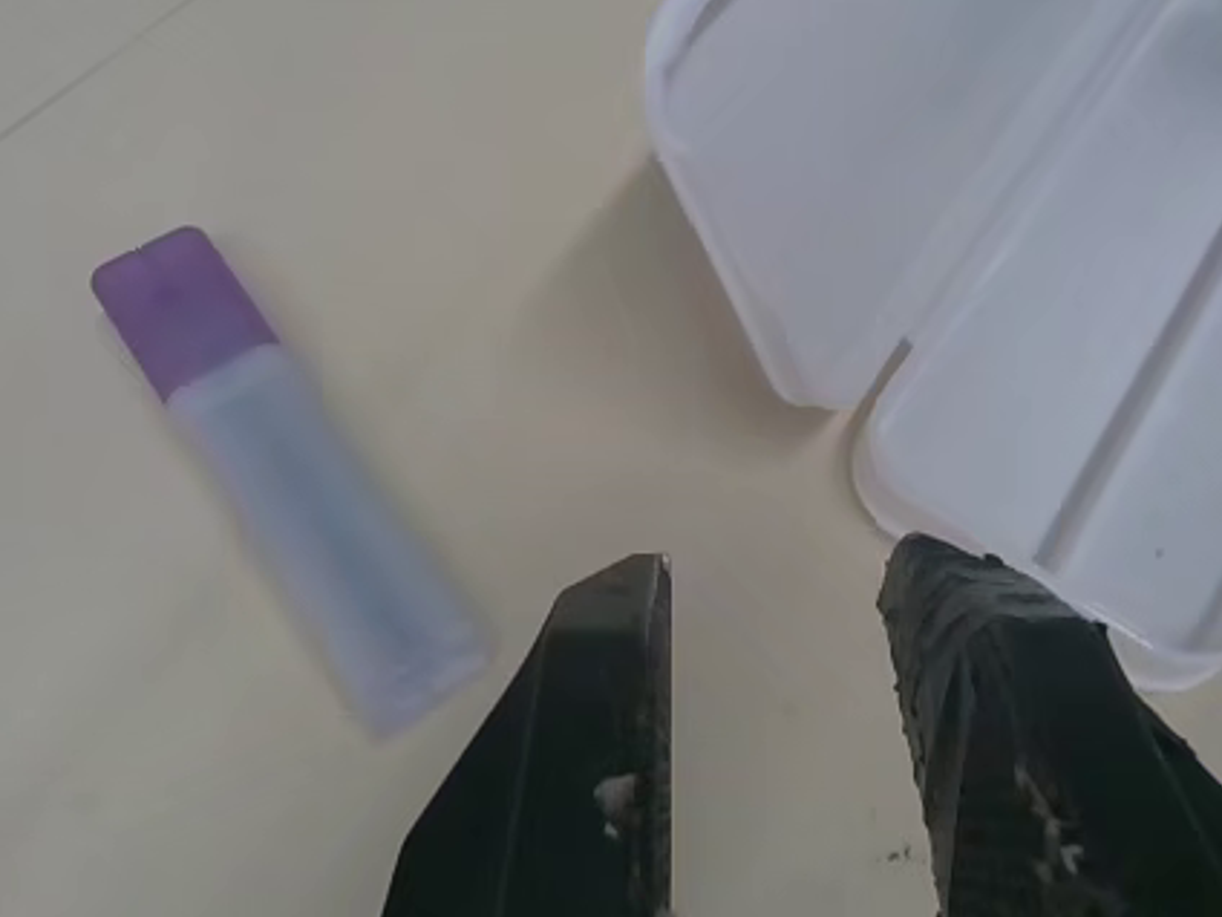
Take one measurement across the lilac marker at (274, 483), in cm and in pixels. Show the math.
Actual size ≈ 2.4 cm
Opposite edges: (235, 508), (342, 441)
Apparent size = √((342 - 235)² + (508 - 441)²) = 126 px
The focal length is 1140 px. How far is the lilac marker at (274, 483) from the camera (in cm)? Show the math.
Depth = focal length × actual size / apparent size = 1140 × 2.4 / 126 = 21.7 cm
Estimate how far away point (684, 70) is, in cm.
17.8
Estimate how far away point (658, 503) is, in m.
0.233
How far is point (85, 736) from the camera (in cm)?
21.0
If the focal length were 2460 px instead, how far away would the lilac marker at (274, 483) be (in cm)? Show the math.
Depth = focal length × actual size / apparent size = 2460 × 2.4 / 126 = 46.9 cm
